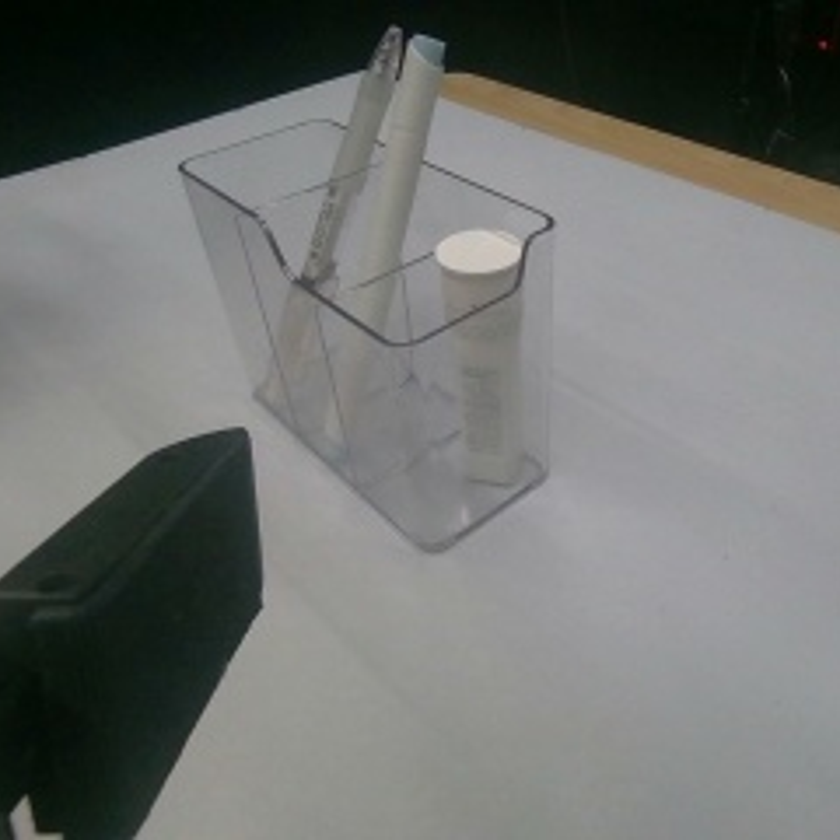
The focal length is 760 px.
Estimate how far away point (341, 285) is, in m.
0.284
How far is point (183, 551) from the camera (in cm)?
7.2
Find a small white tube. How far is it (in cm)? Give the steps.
Pixel: (481, 253)
Opposite edges: (477, 232), (481, 480)
Size in pixels = √((481 - 477)² + (480 - 232)²) = 248 px
Physical size ≈ 7.9 cm
Depth = focal length · physical size / size in pixels = 760 · 7.9 / 248 = 24.2 cm
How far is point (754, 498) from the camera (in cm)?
27.2
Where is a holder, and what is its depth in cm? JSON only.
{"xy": [372, 383], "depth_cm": 22.0}
